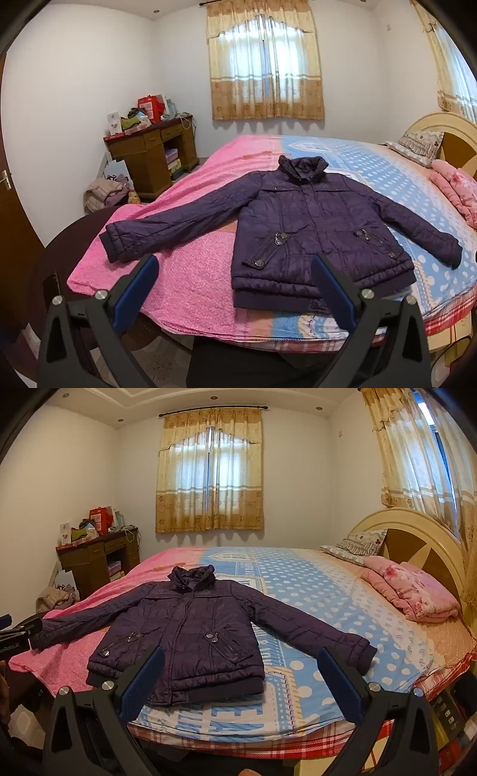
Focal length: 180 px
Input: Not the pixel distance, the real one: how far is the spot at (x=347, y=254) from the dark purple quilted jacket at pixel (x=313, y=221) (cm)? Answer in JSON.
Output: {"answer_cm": 11.2}
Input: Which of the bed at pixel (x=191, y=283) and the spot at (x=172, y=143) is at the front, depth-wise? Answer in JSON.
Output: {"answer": "bed at pixel (x=191, y=283)"}
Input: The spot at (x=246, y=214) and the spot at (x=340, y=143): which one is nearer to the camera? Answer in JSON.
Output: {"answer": "spot at (x=246, y=214)"}
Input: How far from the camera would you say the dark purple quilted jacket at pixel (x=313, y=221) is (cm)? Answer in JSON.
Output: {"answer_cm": 35.0}
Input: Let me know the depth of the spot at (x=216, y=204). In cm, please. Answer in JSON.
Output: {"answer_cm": 41.2}
